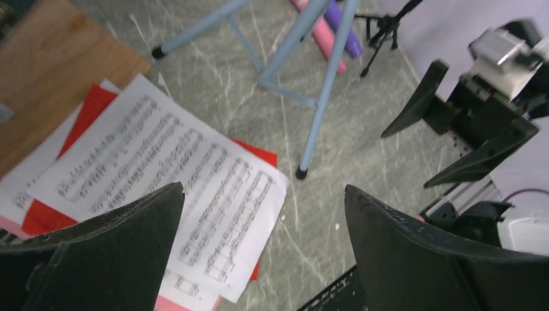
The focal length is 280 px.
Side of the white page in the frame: left.
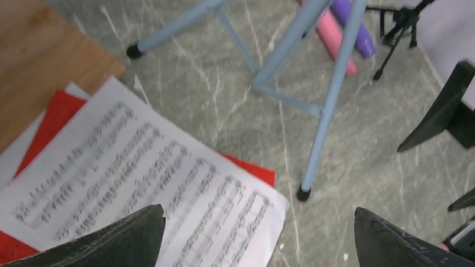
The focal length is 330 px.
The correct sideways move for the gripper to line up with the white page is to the left.
